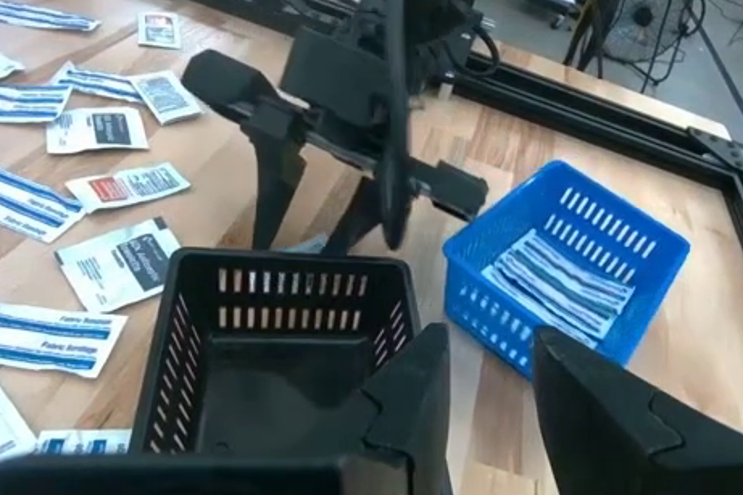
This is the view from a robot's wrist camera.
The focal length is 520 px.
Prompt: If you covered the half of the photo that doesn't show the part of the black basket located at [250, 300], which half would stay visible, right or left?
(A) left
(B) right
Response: A

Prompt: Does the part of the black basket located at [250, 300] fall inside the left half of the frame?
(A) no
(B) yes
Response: B

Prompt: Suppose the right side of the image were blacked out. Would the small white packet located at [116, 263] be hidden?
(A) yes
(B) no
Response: B

